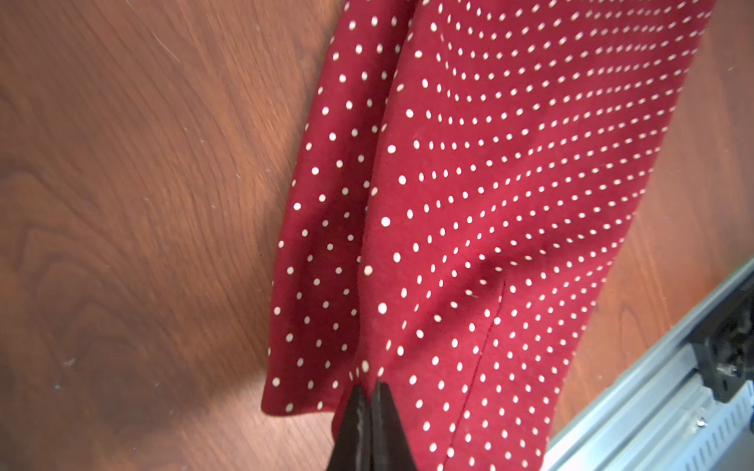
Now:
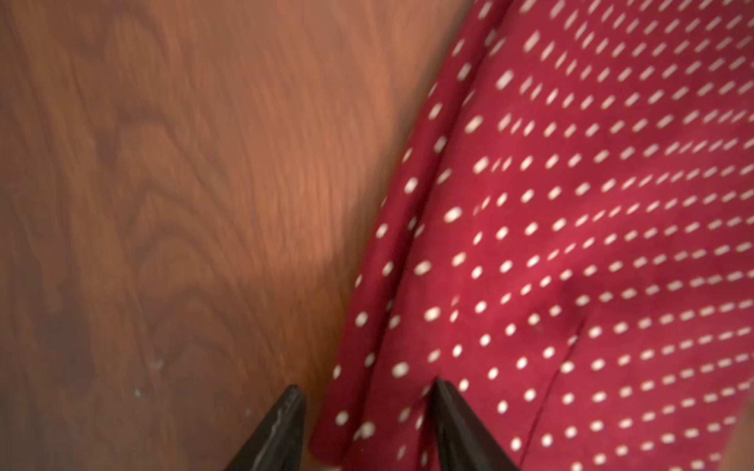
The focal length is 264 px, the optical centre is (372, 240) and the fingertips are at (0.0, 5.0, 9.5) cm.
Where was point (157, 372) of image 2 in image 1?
[71, 368]
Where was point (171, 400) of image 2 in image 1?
[86, 386]
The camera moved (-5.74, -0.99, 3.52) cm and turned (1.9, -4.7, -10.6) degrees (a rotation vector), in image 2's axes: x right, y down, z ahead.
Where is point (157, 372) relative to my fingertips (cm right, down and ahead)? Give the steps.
Same point in image 1: (71, 368)
Lens distortion: small
Without the rotation = (71, 368) rotated by (-1.9, 4.7, 10.6) degrees = (96, 315)
Shift in x = 96 - 157 = -61 px
Pixels from centre = 96 - 372 = -276 px
Depth = (focal length × move right - pixels from centre × move ahead) / shift = (264 × (-5.74) - (-276) × 3.52) / (-61) = (-1515.36 - (-971.52)) / (-61) = -543.84 / (-61) = 8.9 cm
Right of the camera ≈ -7.2 cm
Down from the camera ≈ 4.2 cm
Offset = (right, down, depth) - fingertips = (-7.2, 4.2, 8.9) - (0.0, 5.0, 9.5) = (-7.2, -0.8, -0.6) cm
Would closing now pinch that exact spot? no
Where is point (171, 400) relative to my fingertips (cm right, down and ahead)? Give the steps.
Same point in image 1: (86, 386)
Lens distortion: small
Without the rotation = (86, 386) rotated by (-1.9, 4.7, 10.6) degrees = (105, 335)
Shift in x = 105 - 171 = -66 px
Pixels from centre = 105 - 372 = -267 px
Depth = (focal length × move right - pixels from centre × move ahead) / shift = (264 × (-5.74) - (-267) × 3.52) / (-66) = (-1515.36 - (-939.84)) / (-66) = -575.52 / (-66) = 8.7 cm
Right of the camera ≈ -6.6 cm
Down from the camera ≈ 4.9 cm
Offset = (right, down, depth) - fingertips = (-6.6, 4.9, 8.7) - (0.0, 5.0, 9.5) = (-6.6, -0.1, -0.8) cm
Would closing now pinch that exact spot? no
